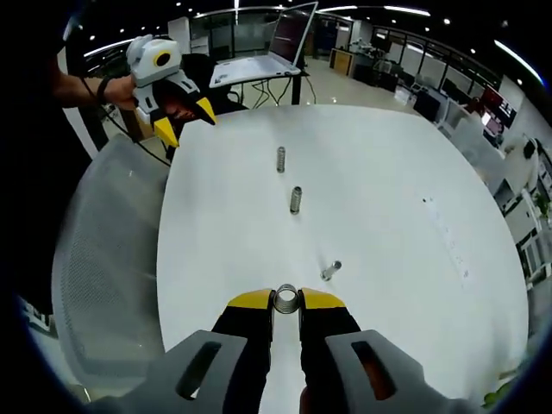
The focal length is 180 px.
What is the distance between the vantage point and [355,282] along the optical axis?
0.812 feet

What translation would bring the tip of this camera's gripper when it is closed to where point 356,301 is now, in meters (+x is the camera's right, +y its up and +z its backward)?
(0.104, -0.072, -0.105)

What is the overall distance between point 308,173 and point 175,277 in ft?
1.04

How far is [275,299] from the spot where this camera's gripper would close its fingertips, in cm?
1.9

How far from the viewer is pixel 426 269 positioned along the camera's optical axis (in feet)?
0.83

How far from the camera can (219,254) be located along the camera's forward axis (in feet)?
0.88

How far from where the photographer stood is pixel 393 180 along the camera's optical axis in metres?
0.38

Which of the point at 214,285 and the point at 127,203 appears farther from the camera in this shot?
the point at 127,203

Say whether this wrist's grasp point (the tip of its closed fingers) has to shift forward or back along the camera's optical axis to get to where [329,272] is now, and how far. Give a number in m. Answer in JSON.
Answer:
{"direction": "forward", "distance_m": 0.100}

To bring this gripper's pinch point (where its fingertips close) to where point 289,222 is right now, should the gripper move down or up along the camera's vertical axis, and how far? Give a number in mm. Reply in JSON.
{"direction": "up", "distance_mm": 42}

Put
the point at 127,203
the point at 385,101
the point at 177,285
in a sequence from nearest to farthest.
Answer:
the point at 177,285 → the point at 127,203 → the point at 385,101

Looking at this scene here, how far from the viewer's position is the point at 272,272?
256 millimetres

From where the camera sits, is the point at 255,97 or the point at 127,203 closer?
the point at 127,203

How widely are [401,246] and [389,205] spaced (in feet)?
0.30

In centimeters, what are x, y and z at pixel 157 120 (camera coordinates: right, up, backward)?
(-16.5, 11.9, -17.6)

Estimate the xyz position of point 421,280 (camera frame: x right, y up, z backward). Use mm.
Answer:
(249, -126, -241)

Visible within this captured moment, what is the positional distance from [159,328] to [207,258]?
16.5cm

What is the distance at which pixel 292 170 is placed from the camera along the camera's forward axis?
37.6 centimetres

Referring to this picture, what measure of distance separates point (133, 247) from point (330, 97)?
3232 mm

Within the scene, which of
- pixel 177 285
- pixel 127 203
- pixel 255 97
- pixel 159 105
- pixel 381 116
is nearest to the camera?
pixel 159 105

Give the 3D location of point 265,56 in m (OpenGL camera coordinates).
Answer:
(-0.075, 0.647, -0.559)

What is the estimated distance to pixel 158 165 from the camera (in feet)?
1.17

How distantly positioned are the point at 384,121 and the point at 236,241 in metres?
0.68

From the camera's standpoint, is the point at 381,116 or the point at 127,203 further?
the point at 381,116

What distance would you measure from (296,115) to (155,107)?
17.50 inches

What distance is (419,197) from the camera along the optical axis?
1.158 ft

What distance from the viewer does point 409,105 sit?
3.04 m
